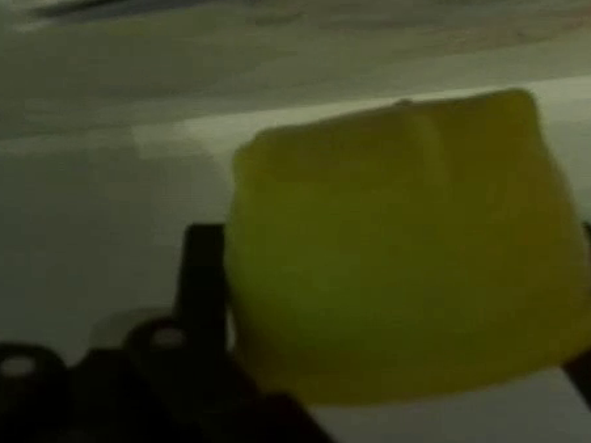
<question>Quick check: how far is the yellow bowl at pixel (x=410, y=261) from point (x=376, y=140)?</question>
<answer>0.018 m</answer>
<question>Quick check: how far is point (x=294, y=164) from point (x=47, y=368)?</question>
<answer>0.044 m</answer>
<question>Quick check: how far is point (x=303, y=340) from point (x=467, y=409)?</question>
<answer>0.427 m</answer>
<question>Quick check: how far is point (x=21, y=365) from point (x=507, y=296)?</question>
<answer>0.062 m</answer>
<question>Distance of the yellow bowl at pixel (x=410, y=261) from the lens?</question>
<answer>0.127 m</answer>
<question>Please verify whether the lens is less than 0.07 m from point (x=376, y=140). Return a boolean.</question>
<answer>False</answer>
